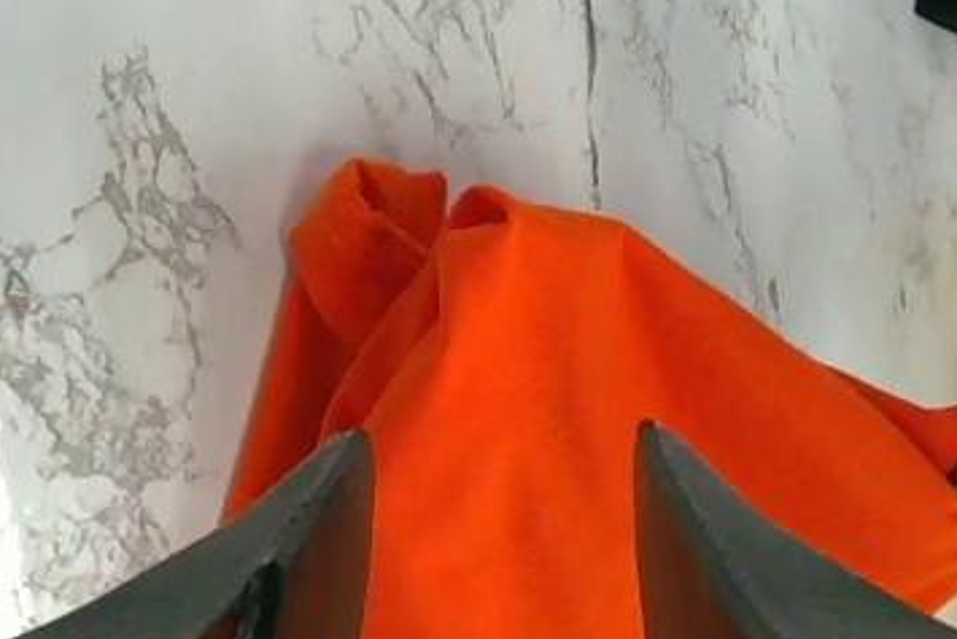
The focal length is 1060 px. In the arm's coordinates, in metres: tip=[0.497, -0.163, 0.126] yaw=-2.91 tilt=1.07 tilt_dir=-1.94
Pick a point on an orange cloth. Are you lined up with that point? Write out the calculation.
Orange cloth: at (502, 338)
Where the gripper would land if it went straight down: (127, 378)
Offset right in the image ≈ 0.073 m
Offset up in the image ≈ 0.006 m
Image right, in the arm's axes = (cos(yaw), sin(yaw)) = (cos(-2.91), sin(-2.91)) = (-0.973, -0.230)
Image up, in the arm's axes = (-sin(yaw), cos(yaw)) = (0.230, -0.973)
Move = offset right × image right + offset up × image up = 0.073 × (-0.973, -0.230) + 0.006 × (0.230, -0.973) = (-0.070, -0.023) m
New position = tip + move = (0.497, -0.163) + (-0.070, -0.023) = (0.427, -0.186) m
Length of the move = √((-0.070)² + (-0.023)²) = 0.074 m
Lined up (within 0.02 m)? 0.074 ≥ 0.02, so no
